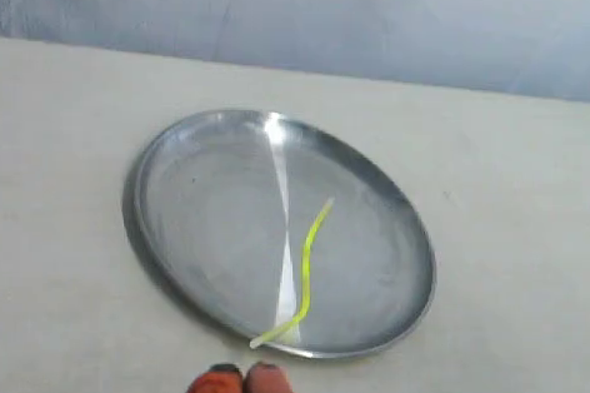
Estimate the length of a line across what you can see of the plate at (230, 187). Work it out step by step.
Real size ≈ 25.3 cm
Edges: (141, 156), (424, 311)
Apparent size = √((424 − 141)² + (311 − 156)²) = 323 px
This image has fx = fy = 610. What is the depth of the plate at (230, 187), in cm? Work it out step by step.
Distance from the camera = focal length × real size ÷ apparent size = 610 × 25.3 ÷ 323 = 47.8 cm
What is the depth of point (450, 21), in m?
0.808
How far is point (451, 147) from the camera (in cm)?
66.6
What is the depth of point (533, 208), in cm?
64.0
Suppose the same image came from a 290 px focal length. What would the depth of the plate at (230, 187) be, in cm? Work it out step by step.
Distance from the camera = focal length × real size ÷ apparent size = 290 × 25.3 ÷ 323 = 22.7 cm
